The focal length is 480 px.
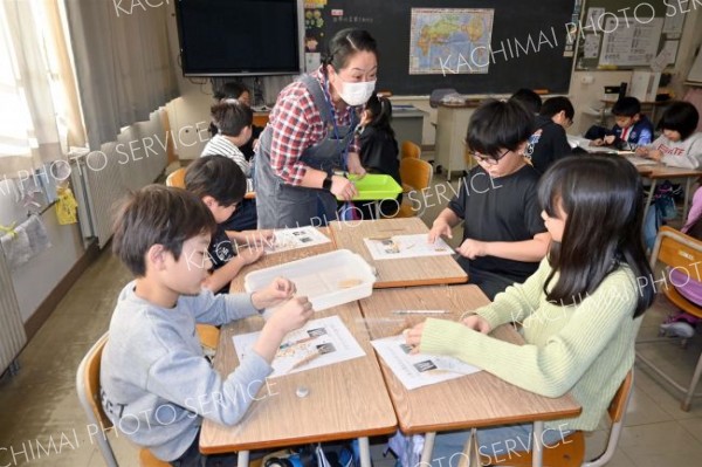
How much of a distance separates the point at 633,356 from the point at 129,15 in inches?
173

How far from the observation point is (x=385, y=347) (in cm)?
120

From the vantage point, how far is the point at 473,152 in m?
1.82

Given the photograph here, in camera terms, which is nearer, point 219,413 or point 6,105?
point 219,413

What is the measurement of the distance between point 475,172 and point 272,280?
1.03 meters

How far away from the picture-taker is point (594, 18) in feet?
19.4

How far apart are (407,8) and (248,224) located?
12.8 feet

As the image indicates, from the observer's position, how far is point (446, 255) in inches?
68.7

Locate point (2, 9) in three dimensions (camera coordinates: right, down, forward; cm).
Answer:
(-155, -100, 216)

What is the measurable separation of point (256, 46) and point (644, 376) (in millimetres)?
4770

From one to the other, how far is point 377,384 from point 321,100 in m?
1.20

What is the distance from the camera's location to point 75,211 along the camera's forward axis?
2.98m

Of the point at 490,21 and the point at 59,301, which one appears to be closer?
the point at 59,301

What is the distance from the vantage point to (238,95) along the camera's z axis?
4.01 metres

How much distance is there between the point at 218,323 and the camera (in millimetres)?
1316

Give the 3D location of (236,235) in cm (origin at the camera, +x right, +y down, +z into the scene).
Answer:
(-44, 1, 187)

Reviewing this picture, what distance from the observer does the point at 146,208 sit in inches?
40.9

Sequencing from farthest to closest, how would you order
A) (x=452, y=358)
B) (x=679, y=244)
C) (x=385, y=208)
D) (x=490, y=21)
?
(x=490, y=21)
(x=385, y=208)
(x=679, y=244)
(x=452, y=358)

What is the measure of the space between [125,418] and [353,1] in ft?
17.3

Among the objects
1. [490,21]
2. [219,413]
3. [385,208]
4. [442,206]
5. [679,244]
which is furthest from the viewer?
[490,21]

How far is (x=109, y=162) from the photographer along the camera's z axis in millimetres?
3559

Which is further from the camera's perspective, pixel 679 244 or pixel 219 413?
pixel 679 244

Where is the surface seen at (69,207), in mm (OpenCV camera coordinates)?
(-1680, -154, 2883)
